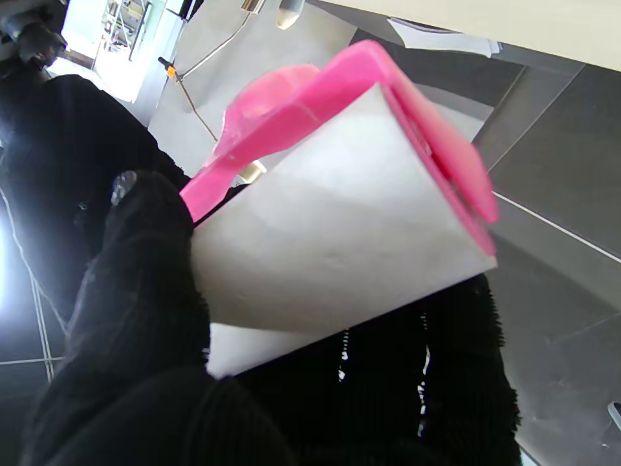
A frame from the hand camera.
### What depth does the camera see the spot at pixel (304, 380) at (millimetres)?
Around 106 millimetres.

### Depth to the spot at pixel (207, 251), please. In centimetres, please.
Around 9.4 centimetres.

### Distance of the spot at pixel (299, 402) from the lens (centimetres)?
Around 10.2 centimetres.

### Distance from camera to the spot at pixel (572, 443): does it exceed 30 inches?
No.

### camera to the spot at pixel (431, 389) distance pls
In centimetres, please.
Around 10.5 centimetres.

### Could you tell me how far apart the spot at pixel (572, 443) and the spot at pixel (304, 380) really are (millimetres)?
Around 422 millimetres.

